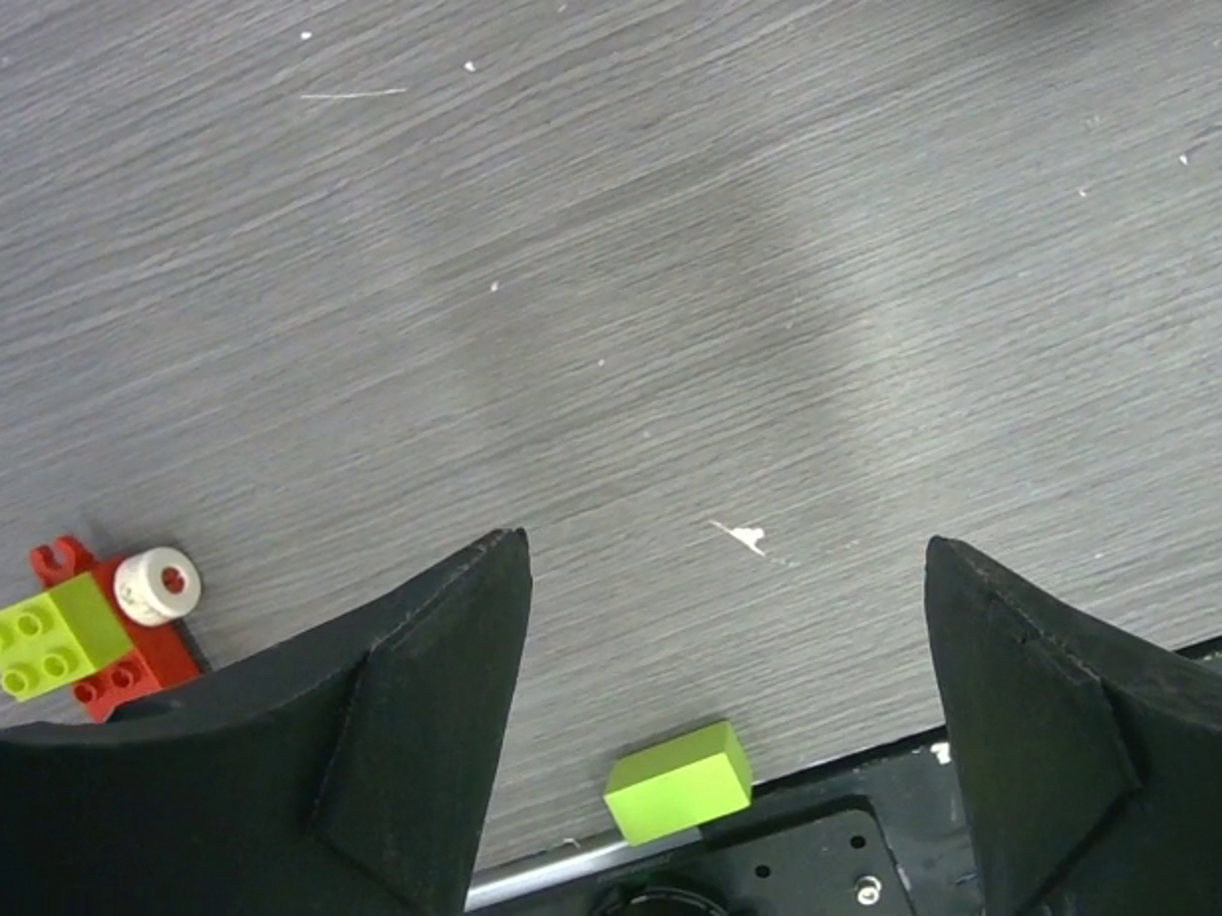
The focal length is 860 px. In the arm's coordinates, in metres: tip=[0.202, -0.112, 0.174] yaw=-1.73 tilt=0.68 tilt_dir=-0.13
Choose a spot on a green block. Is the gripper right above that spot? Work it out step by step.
Green block: at (678, 785)
Going straight down, the gripper lands at: (742, 409)
Offset right in the picture ≈ -0.023 m
Offset up in the picture ≈ -0.138 m
Picture right, in the arm's axes = (cos(yaw), sin(yaw)) = (cos(-1.73), sin(-1.73)) = (-0.159, -0.987)
Picture up, in the arm's axes = (-sin(yaw), cos(yaw)) = (0.987, -0.159)
Move = offset right × picture right + offset up × picture up = -0.023 × (-0.159, -0.987) + (-0.138) × (0.987, -0.159) = (-0.133, 0.045) m
New position = tip + move = (0.202, -0.112) + (-0.133, 0.045) = (0.069, -0.067) m
Distance to move = √((-0.133)² + 0.045²) = 0.140 m
Lined up (within 0.02 m)? 0.140 ≥ 0.02, so no
